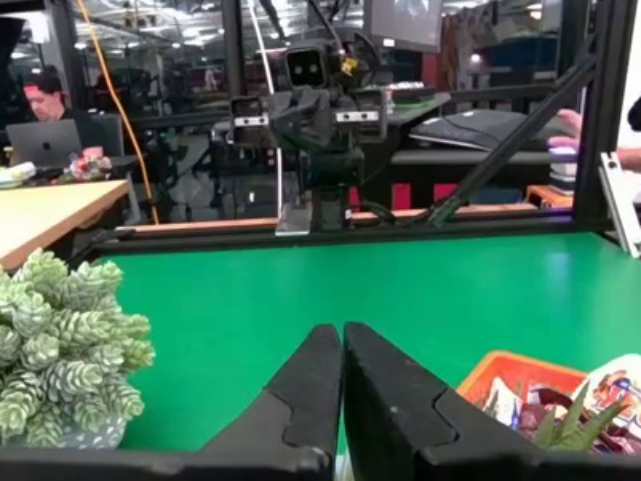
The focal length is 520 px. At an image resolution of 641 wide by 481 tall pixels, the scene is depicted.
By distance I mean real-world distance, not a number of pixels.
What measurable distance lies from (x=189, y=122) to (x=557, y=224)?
2972mm

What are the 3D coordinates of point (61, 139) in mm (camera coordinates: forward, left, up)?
(2257, 1173, 457)

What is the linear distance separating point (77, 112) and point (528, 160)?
2.199m

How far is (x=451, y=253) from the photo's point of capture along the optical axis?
2.326 feet

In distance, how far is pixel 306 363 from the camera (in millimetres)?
85

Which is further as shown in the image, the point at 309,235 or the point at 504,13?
the point at 504,13

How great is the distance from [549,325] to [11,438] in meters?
0.452

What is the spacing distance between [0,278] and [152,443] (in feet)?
0.511

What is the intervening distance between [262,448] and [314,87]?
57.6 cm

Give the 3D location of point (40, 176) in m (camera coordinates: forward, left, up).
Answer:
(2.005, 1.133, 0.260)

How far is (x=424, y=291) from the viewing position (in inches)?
23.25

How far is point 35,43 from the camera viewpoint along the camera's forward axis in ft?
10.508

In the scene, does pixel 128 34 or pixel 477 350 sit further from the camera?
pixel 128 34

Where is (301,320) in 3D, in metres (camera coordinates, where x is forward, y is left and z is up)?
(0.537, 0.021, -0.083)

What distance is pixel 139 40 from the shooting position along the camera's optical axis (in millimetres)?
3408

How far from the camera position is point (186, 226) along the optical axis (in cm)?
88.3

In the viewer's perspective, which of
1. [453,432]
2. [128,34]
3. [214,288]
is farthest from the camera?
[128,34]

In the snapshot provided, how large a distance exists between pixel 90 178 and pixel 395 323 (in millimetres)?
1768

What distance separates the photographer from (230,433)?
0.204 ft

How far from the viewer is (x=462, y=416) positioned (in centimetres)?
6.8

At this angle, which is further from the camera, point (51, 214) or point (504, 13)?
point (504, 13)

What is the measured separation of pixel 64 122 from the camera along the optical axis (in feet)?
7.478

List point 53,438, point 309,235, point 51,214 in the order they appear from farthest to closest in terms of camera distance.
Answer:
point 51,214 → point 309,235 → point 53,438
